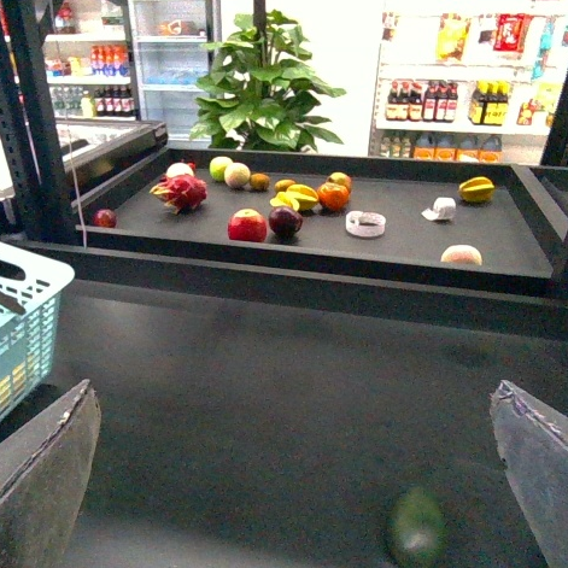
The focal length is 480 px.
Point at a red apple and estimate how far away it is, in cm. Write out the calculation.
Location: (246, 224)
Edge pixels: (228, 225), (267, 225)
Span in the image = 267 - 228 = 39 px
Real span ≈ 9.2 cm
Depth = focal length × real span / span in the image = 480 × 9.2 / 39 = 113.2 cm
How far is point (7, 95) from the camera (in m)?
0.905
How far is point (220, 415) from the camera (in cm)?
69.4
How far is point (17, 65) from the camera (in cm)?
90.0
